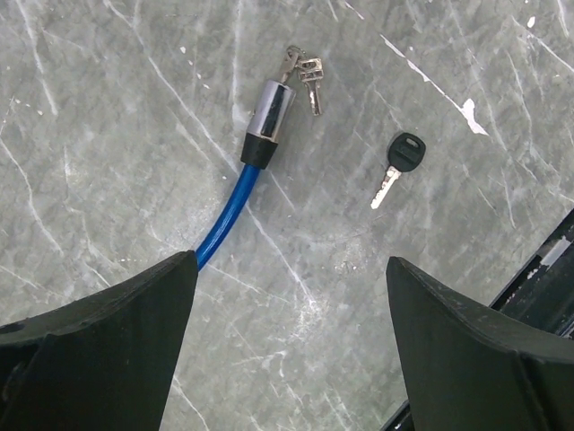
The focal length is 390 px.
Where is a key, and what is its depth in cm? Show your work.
Location: (309, 66)
Endpoints: (308, 59), (317, 115)
Apparent span = √((317 − 308)² + (115 − 59)²) = 57 px
Real span ≈ 4.1 cm
Distance = focal length × real span / apparent span = 390 × 4.1 / 57 = 28.1 cm
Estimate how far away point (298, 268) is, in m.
0.31
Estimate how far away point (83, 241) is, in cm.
29.4
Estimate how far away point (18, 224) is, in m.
0.29
